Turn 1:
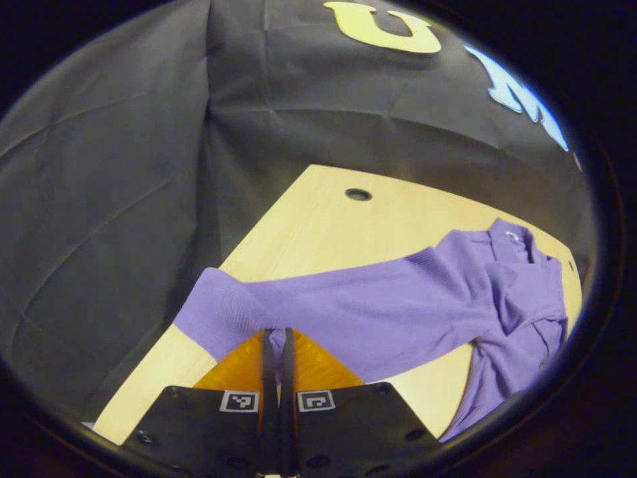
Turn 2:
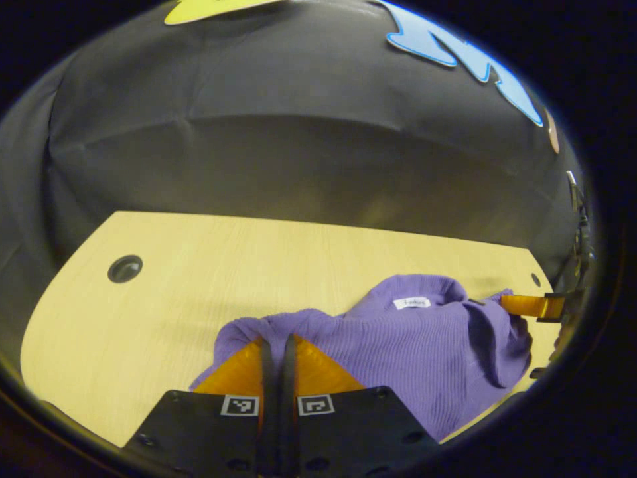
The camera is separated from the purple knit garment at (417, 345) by 156 millimeters.
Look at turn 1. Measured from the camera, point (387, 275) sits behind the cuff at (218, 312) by 87 millimeters.
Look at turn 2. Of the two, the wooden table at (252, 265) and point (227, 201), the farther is point (227, 201).
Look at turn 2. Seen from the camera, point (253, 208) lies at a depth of 313 millimeters.
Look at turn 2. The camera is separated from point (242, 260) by 249 millimeters.
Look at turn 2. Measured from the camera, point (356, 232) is 342 millimeters away.
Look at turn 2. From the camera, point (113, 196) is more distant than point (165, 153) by 37 millimeters.
